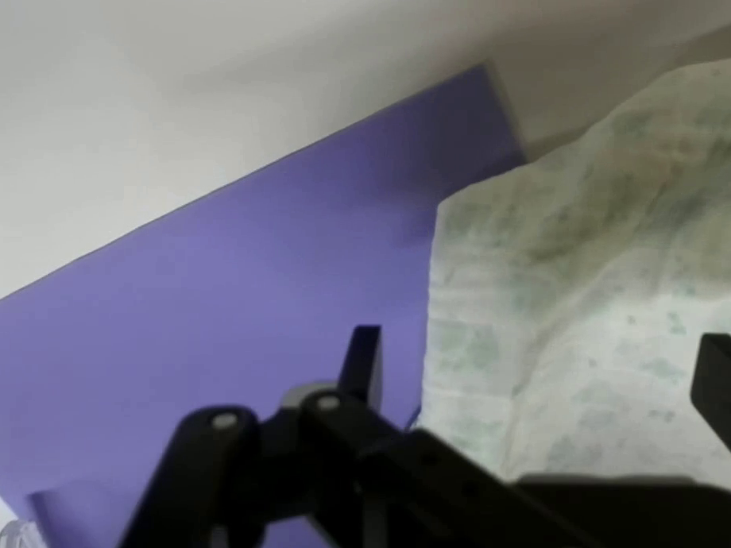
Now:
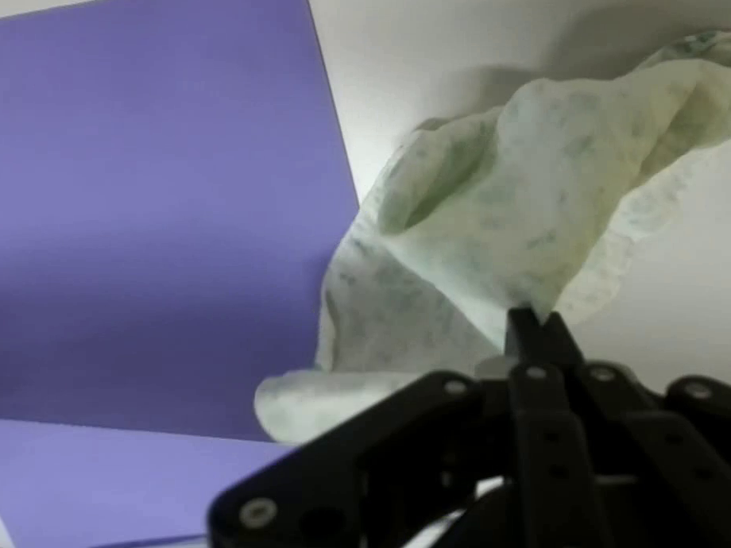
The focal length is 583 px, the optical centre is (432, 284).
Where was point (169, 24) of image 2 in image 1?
[348, 172]
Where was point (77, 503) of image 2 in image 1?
out of view
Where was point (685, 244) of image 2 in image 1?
out of view
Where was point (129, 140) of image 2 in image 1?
[320, 315]
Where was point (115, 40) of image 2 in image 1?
[290, 207]
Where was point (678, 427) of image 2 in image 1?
on the gripper
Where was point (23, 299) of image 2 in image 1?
hidden
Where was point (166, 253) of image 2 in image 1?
hidden
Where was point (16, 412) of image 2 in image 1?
out of view
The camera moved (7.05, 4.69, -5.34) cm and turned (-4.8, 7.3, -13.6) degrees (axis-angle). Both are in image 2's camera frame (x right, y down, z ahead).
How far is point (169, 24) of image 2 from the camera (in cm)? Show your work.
Match in image 1: (348, 172)
Lens distortion: small
With the camera's turn undone = (348, 172) rotated by (4.8, -7.3, 13.6) degrees = (305, 91)
Parallax in x = 305 - 169 = 136 px
Pixels from centre = 305 - 432 = -127 px
Depth = (focal length * move right - pixels from centre * move ahead) / parallax = (583 * 7.05 - (-127) * (-5.34)) / 136 = (4110.15 - 678.18) / 136 = 3431.97 / 136 = 25.2 cm
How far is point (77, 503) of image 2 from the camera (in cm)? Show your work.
Match in image 1: out of view, so can't triangulate
Depth by eye ≈ 35.4 cm
